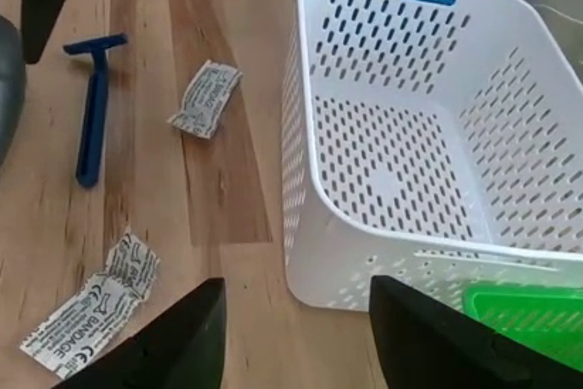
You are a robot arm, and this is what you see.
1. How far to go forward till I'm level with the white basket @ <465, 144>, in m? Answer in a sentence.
The along-axis distance from the fingertips to the white basket @ <465, 144> works out to 0.217 m.
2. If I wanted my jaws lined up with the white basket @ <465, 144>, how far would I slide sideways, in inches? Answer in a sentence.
In the left-right direction, the white basket @ <465, 144> is displaced from the claw by 5.1 in right.
